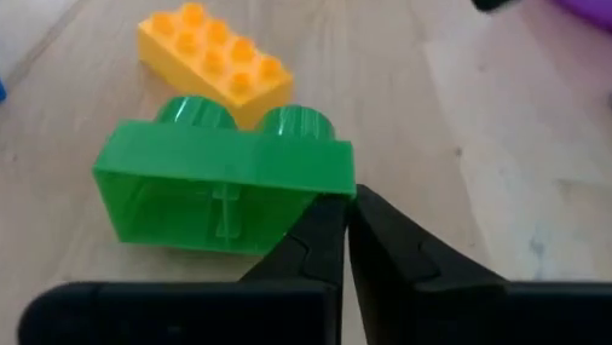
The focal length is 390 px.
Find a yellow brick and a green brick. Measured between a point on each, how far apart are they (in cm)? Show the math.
Yellow brick: pixel (209, 62), depth: about 15.2 cm
Green brick: pixel (209, 185), depth: about 10.4 cm
Offset across the image: about 4.3 cm
Depth offset = 15.2 - 10.4 = 4.8 cm
Straight-line distance = sqrt(offset across the image^2 + depth offset^2) = sqrt(4.3^2 + 4.8^2) = 6.4 cm
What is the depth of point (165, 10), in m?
0.210
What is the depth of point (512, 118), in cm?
20.7
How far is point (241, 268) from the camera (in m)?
0.122
